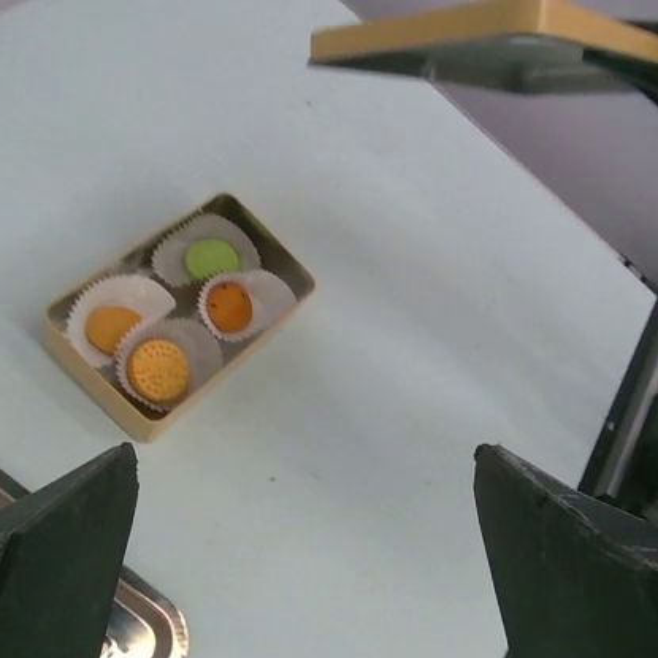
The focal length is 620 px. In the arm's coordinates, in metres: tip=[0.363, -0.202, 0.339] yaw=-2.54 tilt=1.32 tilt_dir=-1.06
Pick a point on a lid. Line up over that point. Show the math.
Lid: at (495, 38)
Spot straight below the gripper: (142, 591)
Gap right in the picture ≈ 0.066 m
Gap up in the picture ≈ 0.156 m
Picture right, in the arm's axes = (cos(yaw), sin(yaw)) = (cos(-2.54), sin(-2.54)) = (-0.824, -0.566)
Picture up, in the arm's axes = (-sin(yaw), cos(yaw)) = (0.566, -0.824)
Move = gap right * picture right + gap up * picture up = 0.066 * (-0.824, -0.566) + 0.156 * (0.566, -0.824) = (0.034, -0.166) m
New position = tip + move = (0.363, -0.202) + (0.034, -0.166) = (0.397, -0.368) m
Length of the move = sqrt(0.034^2 + (-0.166)^2) = 0.169 m
Already lined up (within 0.02 m)? 0.169 >= 0.02, so no
